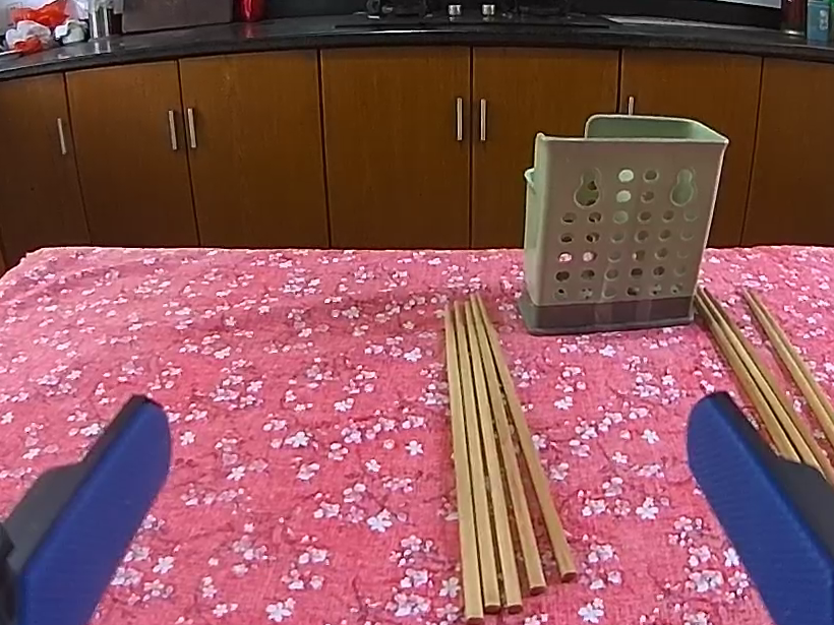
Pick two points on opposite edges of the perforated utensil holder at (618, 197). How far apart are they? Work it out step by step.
Actual size ≈ 15.7 cm
Opposite edges: (618, 329), (628, 116)
Apparent size = √((628 - 618)² + (329 - 116)²) = 213 px
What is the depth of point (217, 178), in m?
1.63
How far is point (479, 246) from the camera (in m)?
1.69
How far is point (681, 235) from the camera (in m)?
0.41
